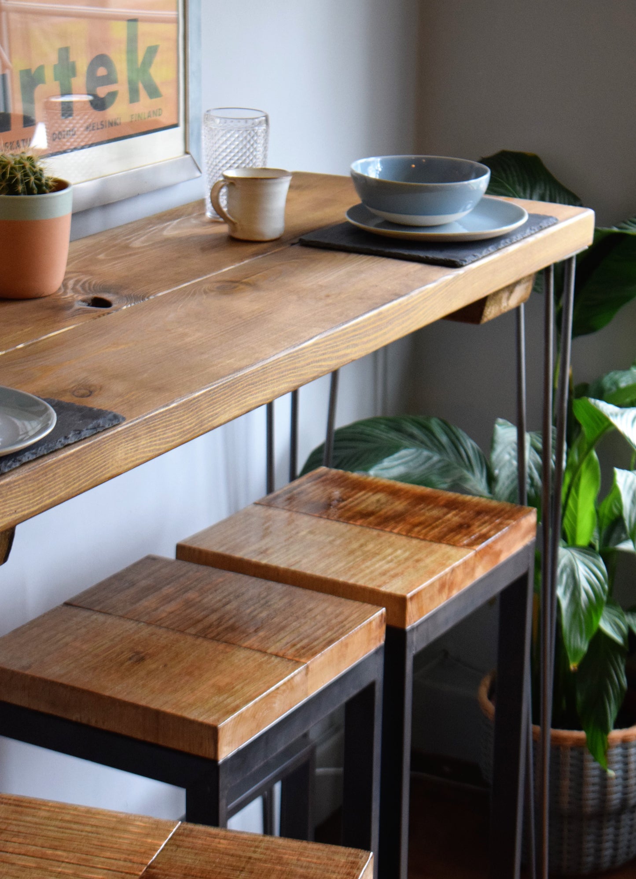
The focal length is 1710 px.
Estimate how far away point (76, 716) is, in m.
1.767
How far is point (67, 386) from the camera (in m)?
1.606
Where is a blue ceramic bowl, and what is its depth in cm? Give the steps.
Position in the image: (420, 187)
Opposite edges: (354, 185), (485, 189)
Apparent size = √((485 − 354)² + (189 − 185)²) = 131 px
Real size ≈ 15.4 cm
Depth = focal length × real size ÷ apparent size = 1710 × 15.4 ÷ 131 = 201.0 cm
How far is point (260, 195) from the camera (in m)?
2.011
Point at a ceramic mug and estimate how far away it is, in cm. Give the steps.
Position in the image: (253, 202)
Opposite edges: (241, 168), (266, 240)
Apparent size = √((266 − 241)² + (240 − 168)²) = 76 px
Real size ≈ 9.0 cm
Depth = focal length × real size ÷ apparent size = 1710 × 9.0 ÷ 76 = 202.5 cm
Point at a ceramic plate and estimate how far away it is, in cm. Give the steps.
Position in the image: (457, 230)
Opposite edges: (349, 221), (527, 218)
Apparent size = √((527 − 349)² + (221 − 218)²) = 178 px
Real size ≈ 21.4 cm
Depth = focal length × real size ÷ apparent size = 1710 × 21.4 ÷ 178 = 205.6 cm
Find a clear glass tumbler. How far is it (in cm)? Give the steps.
Position in the image: (232, 144)
Opposite edges: (205, 211), (248, 108)
Apparent size = √((248 − 205)² + (211 − 108)²) = 112 px
Real size ≈ 14.0 cm
Depth = focal length × real size ÷ apparent size = 1710 × 14.0 ÷ 112 = 213.8 cm
